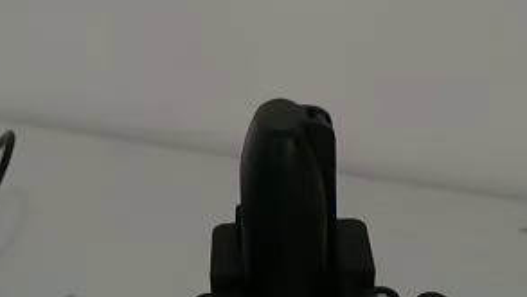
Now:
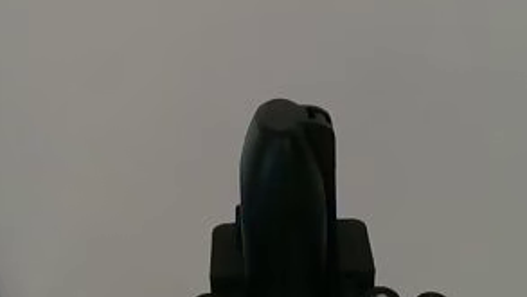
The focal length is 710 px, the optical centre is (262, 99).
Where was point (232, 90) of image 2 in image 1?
out of view
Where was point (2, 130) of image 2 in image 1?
out of view
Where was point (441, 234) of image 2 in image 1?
out of view
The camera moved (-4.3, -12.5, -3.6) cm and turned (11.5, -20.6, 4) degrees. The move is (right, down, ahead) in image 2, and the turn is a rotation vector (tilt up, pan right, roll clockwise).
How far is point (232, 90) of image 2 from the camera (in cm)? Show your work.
In image 1: out of view, so can't triangulate
Depth by eye ≈ 61.7 cm
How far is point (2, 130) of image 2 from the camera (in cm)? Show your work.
In image 1: out of view, so can't triangulate
Depth by eye ≈ 84.4 cm
